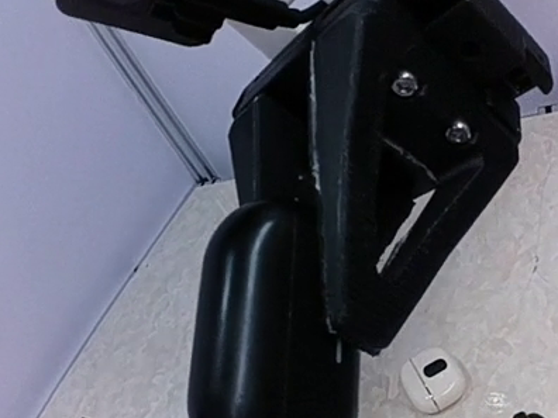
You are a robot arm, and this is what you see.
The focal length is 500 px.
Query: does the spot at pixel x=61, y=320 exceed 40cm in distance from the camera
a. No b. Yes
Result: b
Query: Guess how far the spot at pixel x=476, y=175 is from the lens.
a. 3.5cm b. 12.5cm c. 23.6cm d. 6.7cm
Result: b
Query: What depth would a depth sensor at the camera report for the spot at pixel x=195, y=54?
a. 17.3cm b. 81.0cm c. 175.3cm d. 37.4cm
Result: b
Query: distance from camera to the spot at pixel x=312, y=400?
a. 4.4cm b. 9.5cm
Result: b
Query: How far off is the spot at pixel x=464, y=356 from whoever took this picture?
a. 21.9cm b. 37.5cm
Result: b
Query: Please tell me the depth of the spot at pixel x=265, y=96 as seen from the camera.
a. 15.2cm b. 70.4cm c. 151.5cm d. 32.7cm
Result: a
